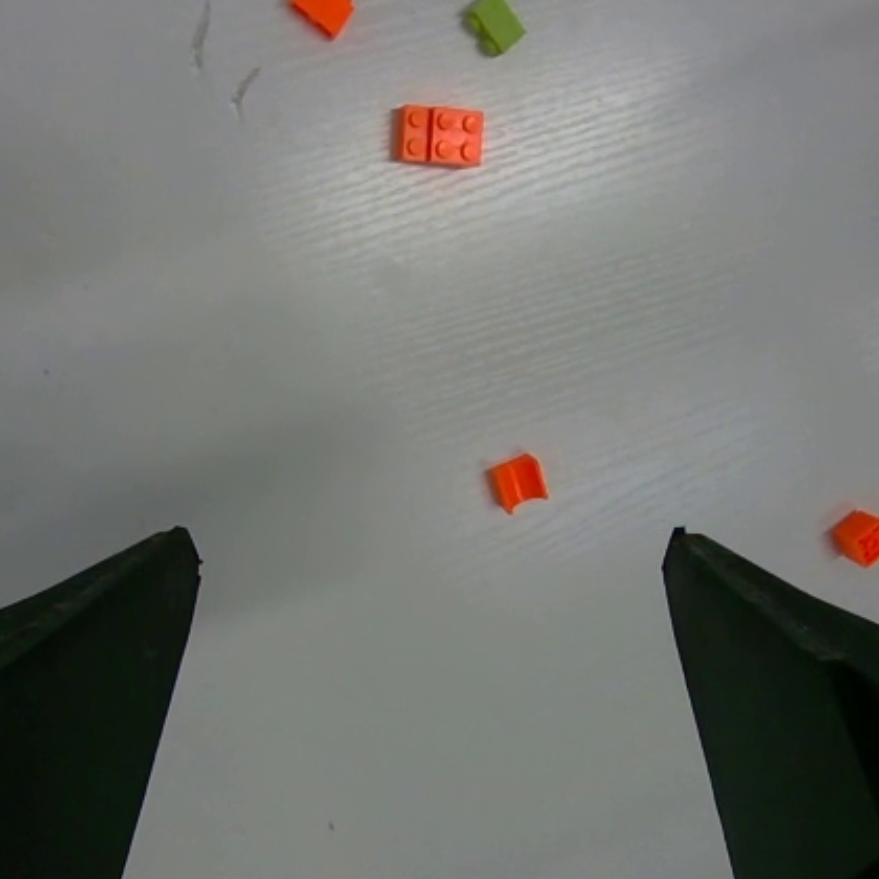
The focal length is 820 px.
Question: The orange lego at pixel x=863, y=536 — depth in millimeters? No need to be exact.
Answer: Roughly 339 mm

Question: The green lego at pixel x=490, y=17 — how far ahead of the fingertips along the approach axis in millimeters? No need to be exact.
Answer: Roughly 176 mm

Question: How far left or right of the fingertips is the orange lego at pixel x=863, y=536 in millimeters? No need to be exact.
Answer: Right by 173 mm

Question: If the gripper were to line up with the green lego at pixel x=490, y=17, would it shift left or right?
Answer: Right

